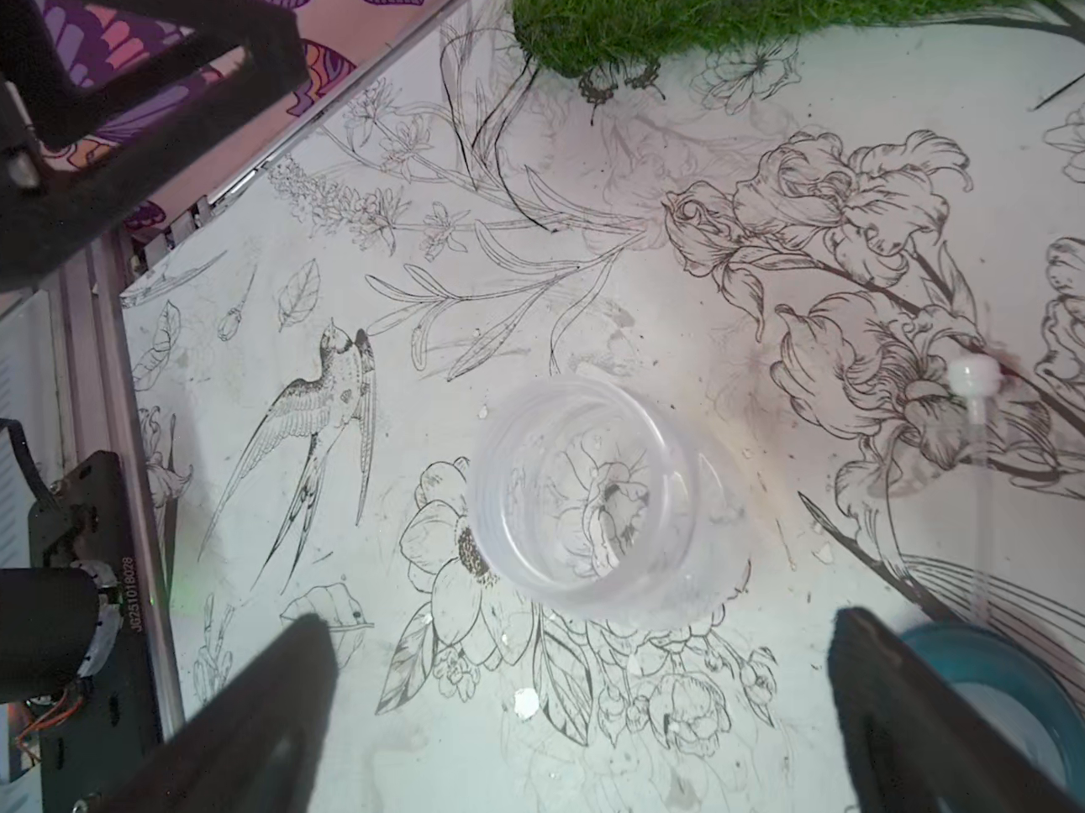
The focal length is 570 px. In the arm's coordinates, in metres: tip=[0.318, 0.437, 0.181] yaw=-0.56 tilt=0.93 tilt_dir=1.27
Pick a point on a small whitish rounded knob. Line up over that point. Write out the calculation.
Small whitish rounded knob: at (971, 373)
Going straight down, the gripper lands at: (707, 617)
Gap right in the image ≈ 0.112 m
Gap up in the image ≈ 0.085 m
Image right, in the arm's axes = (cos(yaw), sin(yaw)) = (cos(-0.56), sin(-0.56)) = (0.847, -0.531)
Image up, in the arm's axes = (-sin(yaw), cos(yaw)) = (0.531, 0.847)
Move = gap right × image right + gap up × image up = 0.112 × (0.847, -0.531) + 0.085 × (0.531, 0.847) = (0.140, 0.013) m
New position = tip + move = (0.318, 0.437) + (0.140, 0.013) = (0.458, 0.450) m
Distance to move = √(0.140² + 0.013²) = 0.141 m
Already lined up (within 0.02 m)? 0.141 ≥ 0.02, so no
